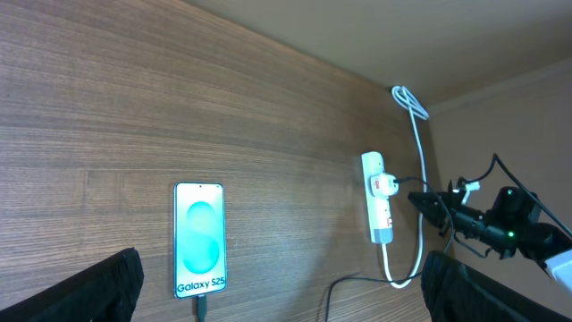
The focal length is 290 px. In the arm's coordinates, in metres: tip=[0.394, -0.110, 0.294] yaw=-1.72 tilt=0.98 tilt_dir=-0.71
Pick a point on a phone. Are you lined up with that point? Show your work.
Phone: at (199, 242)
Spot straight below the gripper: (115, 257)
Offset right in the image ≈ 0.096 m
Offset up in the image ≈ 0.021 m
Image right, in the arm's axes = (cos(yaw), sin(yaw)) = (cos(-1.72), sin(-1.72)) = (-0.149, -0.989)
Image up, in the arm's axes = (-sin(yaw), cos(yaw)) = (0.989, -0.149)
Move = offset right · image right + offset up · image up = 0.096 · (-0.149, -0.989) + 0.021 · (0.989, -0.149) = (0.006, -0.098) m
New position = tip + move = (0.394, -0.110) + (0.006, -0.098) = (0.400, -0.208) m
Length of the move = √(0.006² + (-0.098)²) = 0.098 m
Lined up (within 0.02 m)? 0.098 ≥ 0.02, so no
